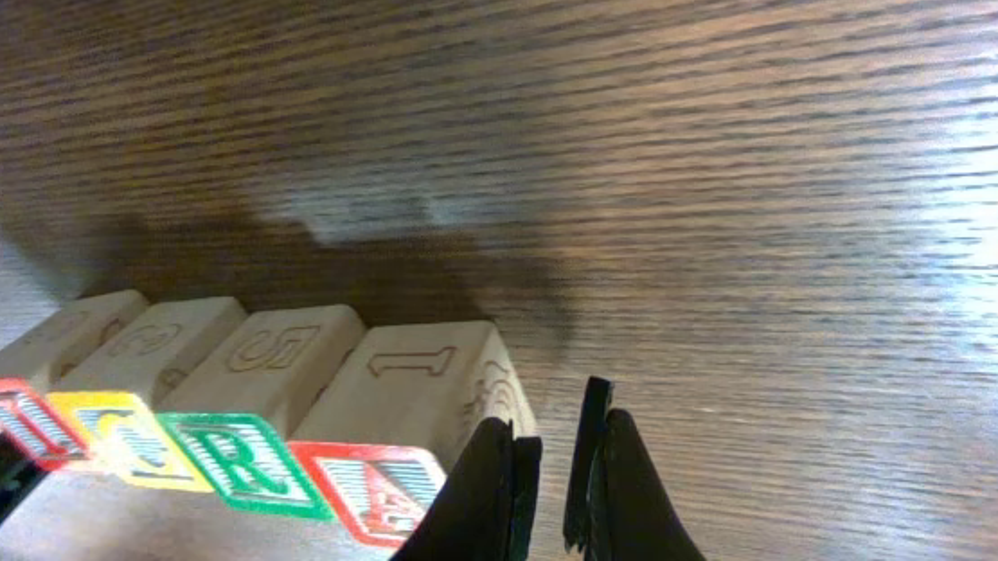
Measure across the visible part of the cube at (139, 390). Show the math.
Physical size ≈ 3.9 cm
Edges: (122, 478), (157, 304)
Size in the image = √((157 − 122)² + (478 − 304)²) = 177 px
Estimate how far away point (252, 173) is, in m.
0.110
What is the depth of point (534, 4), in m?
0.078
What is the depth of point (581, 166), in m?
0.089
